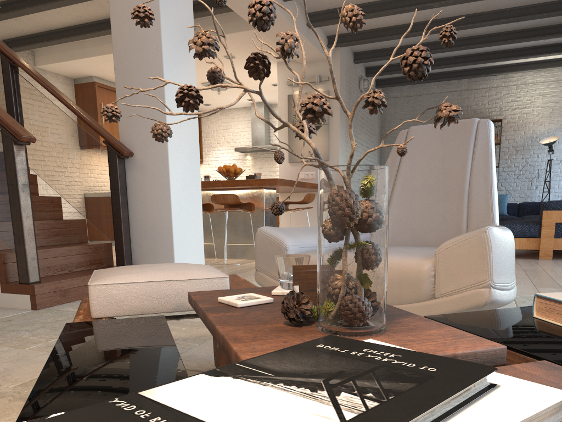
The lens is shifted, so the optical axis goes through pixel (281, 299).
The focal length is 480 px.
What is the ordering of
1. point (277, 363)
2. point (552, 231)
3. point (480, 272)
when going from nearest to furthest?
1. point (277, 363)
2. point (480, 272)
3. point (552, 231)

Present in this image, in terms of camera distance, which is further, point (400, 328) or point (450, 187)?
point (450, 187)

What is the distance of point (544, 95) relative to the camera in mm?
8935

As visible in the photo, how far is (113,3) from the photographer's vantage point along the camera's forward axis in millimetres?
3523

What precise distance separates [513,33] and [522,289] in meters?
5.29

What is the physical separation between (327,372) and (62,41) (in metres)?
7.75

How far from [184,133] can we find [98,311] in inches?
109

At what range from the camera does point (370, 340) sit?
567mm

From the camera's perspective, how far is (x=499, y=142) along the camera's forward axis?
9.07m

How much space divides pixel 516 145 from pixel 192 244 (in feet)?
25.9

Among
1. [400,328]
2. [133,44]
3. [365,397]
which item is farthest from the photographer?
[133,44]

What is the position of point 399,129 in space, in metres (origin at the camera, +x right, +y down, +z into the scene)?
(2.48, -3.55, 9.99)

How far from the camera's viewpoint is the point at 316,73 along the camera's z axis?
7.16 meters

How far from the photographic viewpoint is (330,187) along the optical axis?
0.76 meters

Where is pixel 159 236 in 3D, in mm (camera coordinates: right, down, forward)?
(-945, -497, 3737)

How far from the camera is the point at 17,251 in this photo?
9.75ft

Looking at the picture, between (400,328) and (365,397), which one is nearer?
(365,397)

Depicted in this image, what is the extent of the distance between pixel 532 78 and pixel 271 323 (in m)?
10.2

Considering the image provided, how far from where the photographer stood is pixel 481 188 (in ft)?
6.92

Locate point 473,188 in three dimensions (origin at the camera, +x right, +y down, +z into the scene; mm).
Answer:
(857, -495, 2127)

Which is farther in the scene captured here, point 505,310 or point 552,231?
point 552,231

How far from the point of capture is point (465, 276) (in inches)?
60.0

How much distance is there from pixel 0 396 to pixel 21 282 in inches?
64.5
